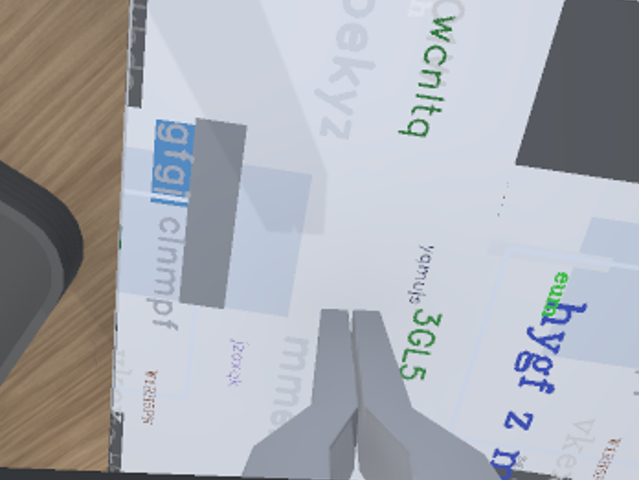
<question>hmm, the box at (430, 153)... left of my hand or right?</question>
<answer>Right</answer>
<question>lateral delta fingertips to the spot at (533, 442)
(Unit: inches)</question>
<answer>1.6 in to the right</answer>
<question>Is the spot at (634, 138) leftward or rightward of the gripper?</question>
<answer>Right</answer>
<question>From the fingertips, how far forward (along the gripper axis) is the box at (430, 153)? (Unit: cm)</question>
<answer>About 0.9 cm</answer>
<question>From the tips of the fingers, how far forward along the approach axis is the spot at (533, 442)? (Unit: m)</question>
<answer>About 0.010 m</answer>
